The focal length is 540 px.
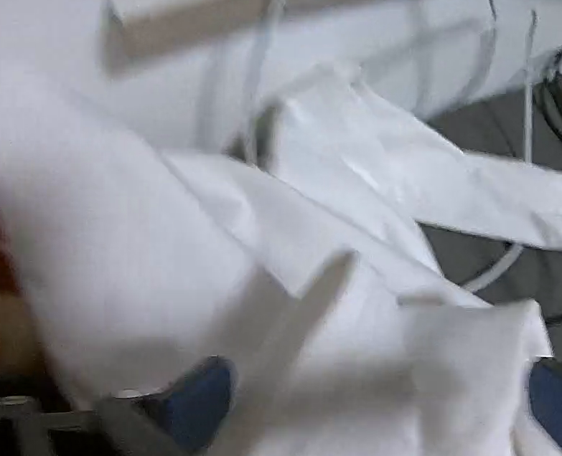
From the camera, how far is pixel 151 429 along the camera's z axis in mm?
91

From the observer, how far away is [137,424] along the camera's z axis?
0.093 m

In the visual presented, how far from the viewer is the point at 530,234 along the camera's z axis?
0.876 feet

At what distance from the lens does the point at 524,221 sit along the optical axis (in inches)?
10.61

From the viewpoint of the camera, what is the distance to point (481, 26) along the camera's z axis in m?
0.300

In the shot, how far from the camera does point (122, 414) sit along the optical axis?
0.097m

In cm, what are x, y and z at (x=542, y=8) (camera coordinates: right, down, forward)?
(16.8, -14.9, 30.7)

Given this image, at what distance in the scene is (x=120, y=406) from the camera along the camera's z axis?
0.102 m

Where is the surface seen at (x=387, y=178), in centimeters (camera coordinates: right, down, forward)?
(5.6, -2.6, 28.0)

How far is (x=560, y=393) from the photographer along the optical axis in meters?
0.111

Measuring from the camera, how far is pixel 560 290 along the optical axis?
0.259m

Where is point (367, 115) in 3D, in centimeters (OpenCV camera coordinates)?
(4.7, -6.2, 28.9)
